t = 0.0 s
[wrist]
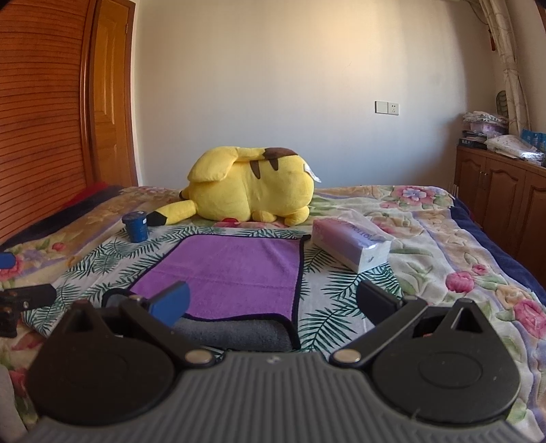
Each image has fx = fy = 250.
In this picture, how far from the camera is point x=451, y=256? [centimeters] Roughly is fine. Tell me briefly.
It's 52 cm away.
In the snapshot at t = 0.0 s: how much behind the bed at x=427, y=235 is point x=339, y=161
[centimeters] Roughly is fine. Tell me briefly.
My estimate is 105 cm.
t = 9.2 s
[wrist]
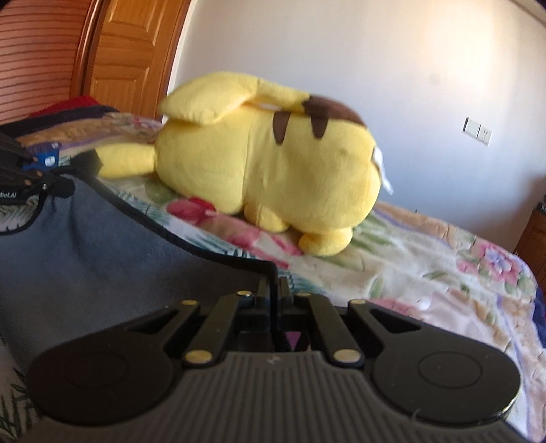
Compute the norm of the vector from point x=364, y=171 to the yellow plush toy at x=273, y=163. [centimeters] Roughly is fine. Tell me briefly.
13 cm
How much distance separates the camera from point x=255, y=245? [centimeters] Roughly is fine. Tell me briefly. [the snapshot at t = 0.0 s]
It's 55 cm away.
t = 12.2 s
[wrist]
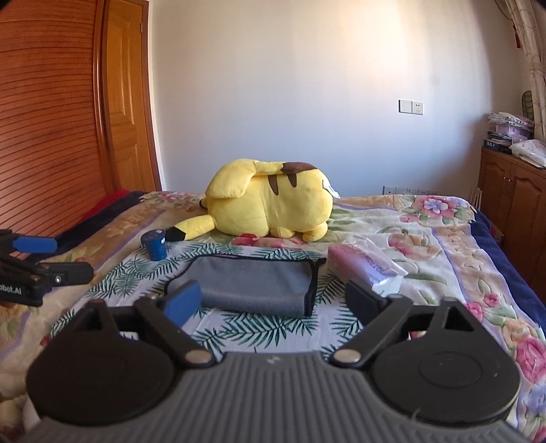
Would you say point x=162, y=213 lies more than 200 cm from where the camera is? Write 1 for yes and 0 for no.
0
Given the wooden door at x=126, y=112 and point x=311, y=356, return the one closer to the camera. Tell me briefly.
Point x=311, y=356 sits closer.
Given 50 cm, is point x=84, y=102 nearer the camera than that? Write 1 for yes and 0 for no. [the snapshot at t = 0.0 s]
0
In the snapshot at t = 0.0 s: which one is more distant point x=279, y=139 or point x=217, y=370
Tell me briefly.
Point x=279, y=139 is deeper.
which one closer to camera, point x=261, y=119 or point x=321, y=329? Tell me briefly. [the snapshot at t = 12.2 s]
That would be point x=321, y=329.
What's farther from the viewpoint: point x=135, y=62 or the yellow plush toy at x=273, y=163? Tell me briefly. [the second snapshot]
My answer is point x=135, y=62.
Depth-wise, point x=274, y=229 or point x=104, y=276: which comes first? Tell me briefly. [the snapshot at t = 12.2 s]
It's point x=104, y=276.
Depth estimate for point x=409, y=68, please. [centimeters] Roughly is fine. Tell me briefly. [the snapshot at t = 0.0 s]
132 cm or so.
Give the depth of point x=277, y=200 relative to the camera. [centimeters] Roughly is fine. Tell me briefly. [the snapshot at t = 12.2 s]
Roughly 73 cm.
